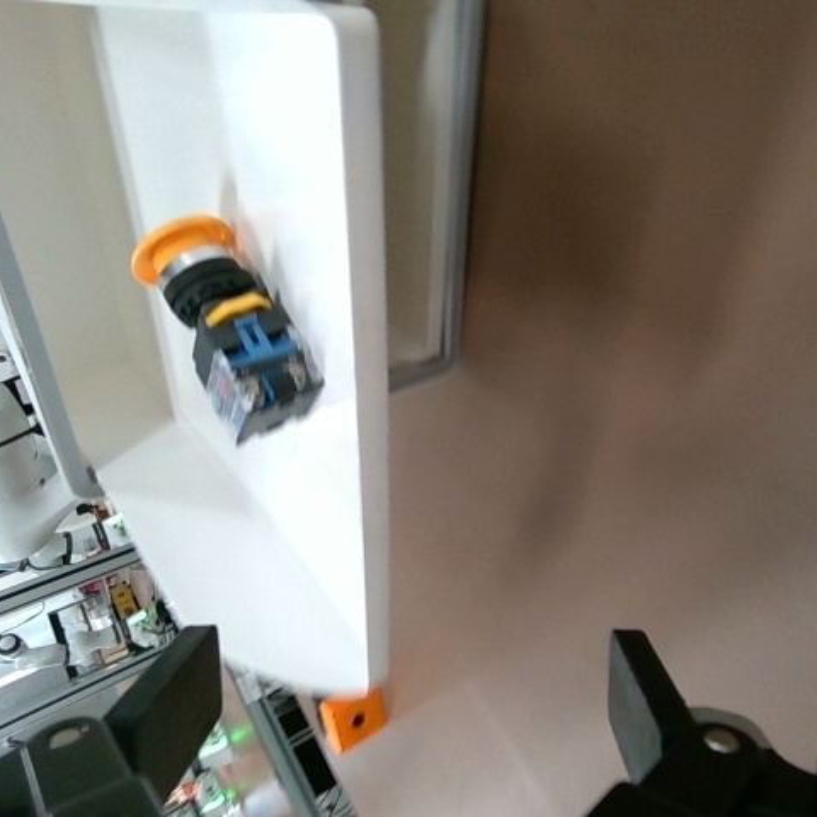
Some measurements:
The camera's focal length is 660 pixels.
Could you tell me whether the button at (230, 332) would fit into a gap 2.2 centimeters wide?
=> No
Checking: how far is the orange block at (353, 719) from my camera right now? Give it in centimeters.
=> Close to 88.1 centimeters.
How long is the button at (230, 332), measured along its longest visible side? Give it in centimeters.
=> Approximately 9.8 centimeters.
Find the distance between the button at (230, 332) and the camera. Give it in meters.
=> Roughly 0.257 meters.
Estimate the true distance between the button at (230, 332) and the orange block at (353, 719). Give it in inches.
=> 30.1 inches
